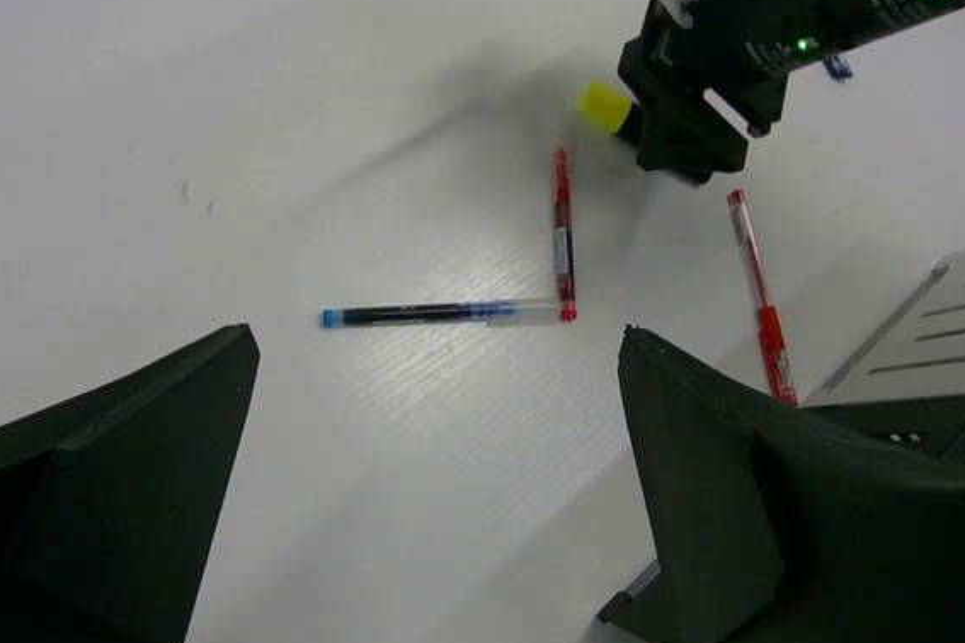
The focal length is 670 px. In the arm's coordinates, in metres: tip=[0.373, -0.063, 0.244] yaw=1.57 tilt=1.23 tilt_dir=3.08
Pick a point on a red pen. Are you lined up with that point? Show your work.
Red pen: pixel (770, 332)
Spot straight below the gripper: (371, 439)
Error right in the picture ≈ 0.259 m
Error up in the picture ≈ 0.071 m
Picture right, in the arm's axes = (cos(yaw), sin(yaw)) = (cos(1.57), sin(1.57)) = (0.001, 1.000)
Picture up, in the arm's axes = (-sin(yaw), cos(yaw)) = (-1.000, 0.001)
Move = error right * picture right + error up * picture up = 0.259 * (0.001, 1.000) + 0.071 * (-1.000, 0.001) = (-0.071, 0.259) m
Target = tip + move = (0.373, -0.063) + (-0.071, 0.259) = (0.302, 0.196) m
Distance to move = sqrt((-0.071)^2 + 0.259^2) = 0.269 m
Lined up (within 0.02 m)? 0.269 >= 0.02, so no
